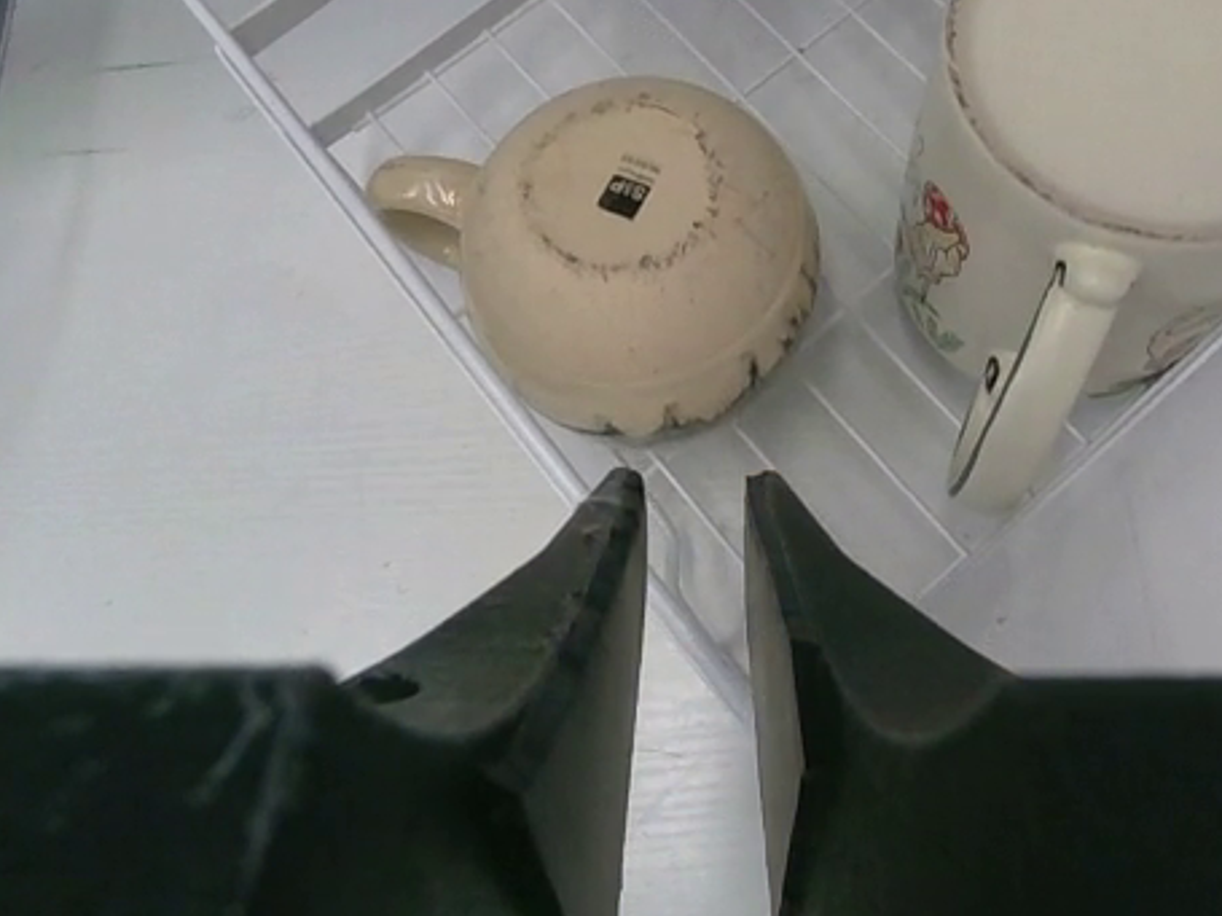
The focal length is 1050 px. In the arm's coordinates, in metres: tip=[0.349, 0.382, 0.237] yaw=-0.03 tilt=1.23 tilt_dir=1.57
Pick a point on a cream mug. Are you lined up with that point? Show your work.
Cream mug: pixel (1164, 81)
Going straight down, the gripper lands at: (742, 639)
Gap right in the picture ≈ 0.102 m
Gap up in the picture ≈ 0.108 m
Picture right, in the arm's axes = (cos(yaw), sin(yaw)) = (cos(-0.03), sin(-0.03)) = (1.000, -0.030)
Picture up, in the arm's axes = (-sin(yaw), cos(yaw)) = (0.030, 1.000)
Move = gap right × picture right + gap up × picture up = 0.102 × (1.000, -0.030) + 0.108 × (0.030, 1.000) = (0.105, 0.105) m
Target = tip + move = (0.349, 0.382) + (0.105, 0.105) = (0.454, 0.487) m
Length of the move = √(0.105² + 0.105²) = 0.148 m
Lined up (within 0.02 m)? 0.148 ≥ 0.02, so no
